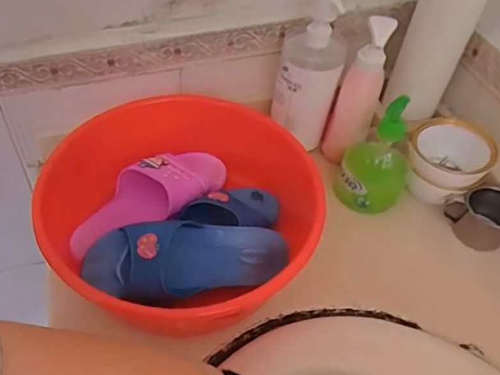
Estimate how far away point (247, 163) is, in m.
0.546
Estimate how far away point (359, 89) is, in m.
0.619
